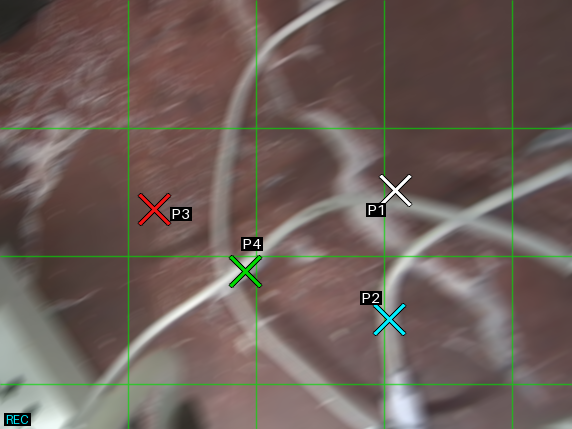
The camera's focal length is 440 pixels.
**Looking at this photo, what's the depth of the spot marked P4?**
190 mm

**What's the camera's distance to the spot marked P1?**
177 mm

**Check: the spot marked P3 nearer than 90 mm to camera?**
No

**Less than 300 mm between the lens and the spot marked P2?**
Yes

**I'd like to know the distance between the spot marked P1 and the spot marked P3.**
99 mm

